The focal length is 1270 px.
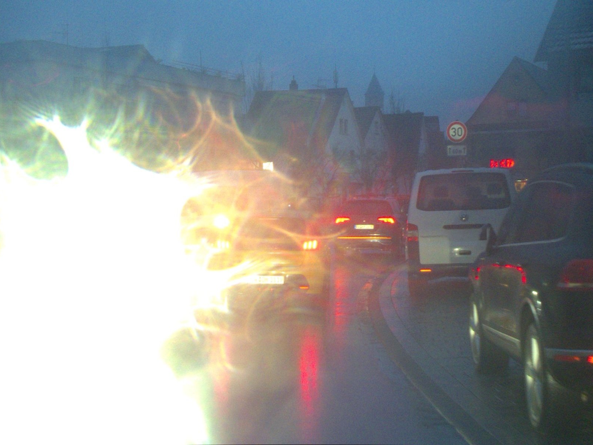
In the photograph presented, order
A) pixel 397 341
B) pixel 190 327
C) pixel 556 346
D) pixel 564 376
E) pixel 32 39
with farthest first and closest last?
pixel 32 39, pixel 190 327, pixel 397 341, pixel 556 346, pixel 564 376

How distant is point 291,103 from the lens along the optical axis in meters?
49.0

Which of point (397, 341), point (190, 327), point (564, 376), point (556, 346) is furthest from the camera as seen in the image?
point (190, 327)

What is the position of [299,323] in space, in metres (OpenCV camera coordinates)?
(0.04, 1.38, 17.48)

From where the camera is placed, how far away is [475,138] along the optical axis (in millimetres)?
35372

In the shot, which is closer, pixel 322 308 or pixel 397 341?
pixel 397 341

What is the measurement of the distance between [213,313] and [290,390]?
1.51 meters

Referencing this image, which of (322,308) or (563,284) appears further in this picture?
(322,308)

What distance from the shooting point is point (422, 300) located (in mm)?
19339

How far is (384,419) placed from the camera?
916cm

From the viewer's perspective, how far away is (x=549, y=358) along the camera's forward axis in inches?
319

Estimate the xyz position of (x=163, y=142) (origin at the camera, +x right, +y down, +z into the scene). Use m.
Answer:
(-8.16, -4.85, 77.89)

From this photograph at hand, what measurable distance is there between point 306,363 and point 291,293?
97 centimetres

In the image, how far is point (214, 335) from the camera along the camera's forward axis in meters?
17.5

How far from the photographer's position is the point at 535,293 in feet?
25.0

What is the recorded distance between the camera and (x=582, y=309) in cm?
742

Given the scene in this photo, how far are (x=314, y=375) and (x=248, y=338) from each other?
105 centimetres

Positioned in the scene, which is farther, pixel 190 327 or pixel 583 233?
pixel 190 327

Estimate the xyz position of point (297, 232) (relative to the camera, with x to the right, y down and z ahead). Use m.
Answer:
(0.01, 0.14, 17.62)

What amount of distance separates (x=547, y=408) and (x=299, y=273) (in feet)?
31.0

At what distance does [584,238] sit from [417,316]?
900 cm

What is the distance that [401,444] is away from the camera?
26.7ft

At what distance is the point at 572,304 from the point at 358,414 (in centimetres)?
239
